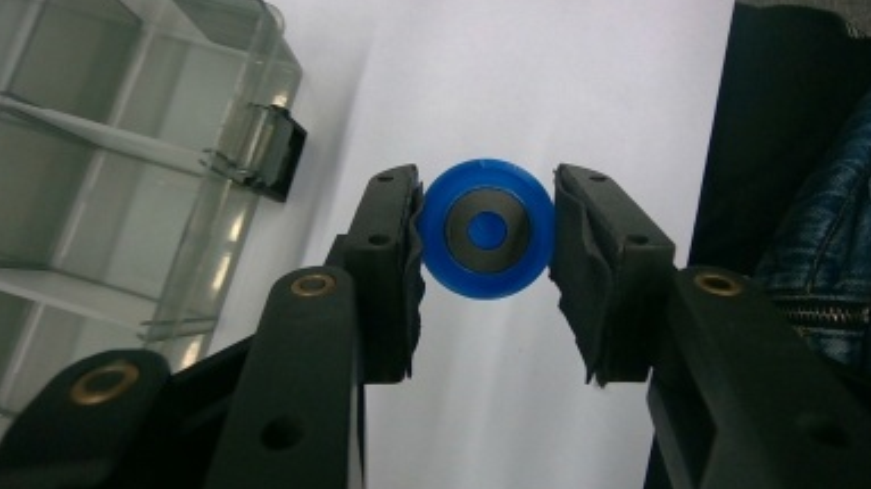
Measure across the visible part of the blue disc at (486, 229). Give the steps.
Actual size ≈ 2.7 cm
Edge pixels: (486, 160), (486, 296)
Size in pixels = 296 - 160 = 136 px
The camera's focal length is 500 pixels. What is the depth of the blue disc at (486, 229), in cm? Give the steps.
Depth = focal length × actual size / size in pixels = 500 × 2.7 / 136 = 9.9 cm
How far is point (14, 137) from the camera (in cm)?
14.7
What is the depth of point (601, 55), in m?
0.18
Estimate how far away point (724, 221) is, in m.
0.26
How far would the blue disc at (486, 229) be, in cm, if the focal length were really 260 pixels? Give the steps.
Depth = focal length × actual size / size in pixels = 260 × 2.7 / 136 = 5.2 cm
